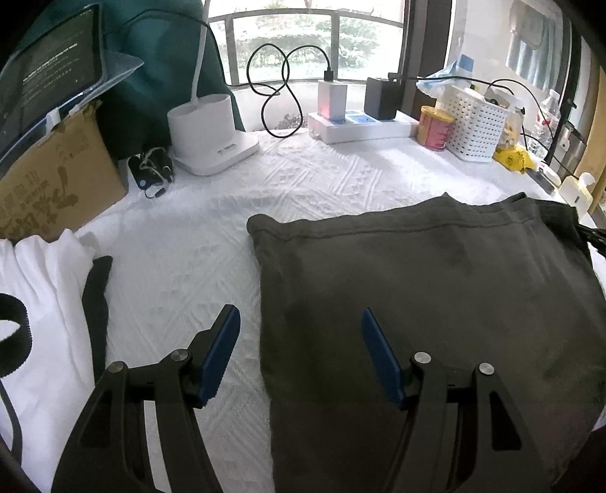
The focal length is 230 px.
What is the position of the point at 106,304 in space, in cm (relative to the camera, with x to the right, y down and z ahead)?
(-16.3, 4.5, 14.0)

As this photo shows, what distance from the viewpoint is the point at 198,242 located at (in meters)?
0.185

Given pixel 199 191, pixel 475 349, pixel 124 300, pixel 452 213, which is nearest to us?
pixel 475 349

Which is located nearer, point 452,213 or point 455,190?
point 452,213

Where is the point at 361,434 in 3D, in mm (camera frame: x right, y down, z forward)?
(33, 101, 96)

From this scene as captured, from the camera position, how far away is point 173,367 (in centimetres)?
6.6

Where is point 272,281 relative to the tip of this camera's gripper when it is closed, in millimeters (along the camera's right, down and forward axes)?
(-20, -14, 26)

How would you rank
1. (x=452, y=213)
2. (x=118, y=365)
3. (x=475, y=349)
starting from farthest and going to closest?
(x=452, y=213), (x=475, y=349), (x=118, y=365)

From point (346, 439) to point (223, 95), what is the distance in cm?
37.6

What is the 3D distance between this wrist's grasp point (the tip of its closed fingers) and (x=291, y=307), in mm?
16

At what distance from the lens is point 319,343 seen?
0.130m

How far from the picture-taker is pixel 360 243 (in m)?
0.180

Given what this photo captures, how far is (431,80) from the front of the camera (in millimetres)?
262

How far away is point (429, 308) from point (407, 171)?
18.8cm

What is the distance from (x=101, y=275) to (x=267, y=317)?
0.159 meters

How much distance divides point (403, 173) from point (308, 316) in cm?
21.6

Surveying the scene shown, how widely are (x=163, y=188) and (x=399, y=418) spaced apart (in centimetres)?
29.8

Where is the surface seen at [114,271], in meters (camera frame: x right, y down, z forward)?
(-0.172, 0.019, 0.162)

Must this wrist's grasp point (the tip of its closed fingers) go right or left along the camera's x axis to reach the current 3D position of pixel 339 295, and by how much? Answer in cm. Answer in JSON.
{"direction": "right", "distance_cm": 2.5}

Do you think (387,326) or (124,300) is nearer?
(387,326)

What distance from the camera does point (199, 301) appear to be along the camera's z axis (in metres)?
0.152

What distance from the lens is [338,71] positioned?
4.858 ft

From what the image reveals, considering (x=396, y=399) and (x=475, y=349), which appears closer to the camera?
(x=396, y=399)

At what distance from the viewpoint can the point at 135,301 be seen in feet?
0.482

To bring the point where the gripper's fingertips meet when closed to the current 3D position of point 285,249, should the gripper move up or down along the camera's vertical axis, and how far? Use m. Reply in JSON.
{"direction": "up", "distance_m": 0.036}

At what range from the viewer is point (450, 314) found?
0.143 meters

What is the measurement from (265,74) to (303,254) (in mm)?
1824
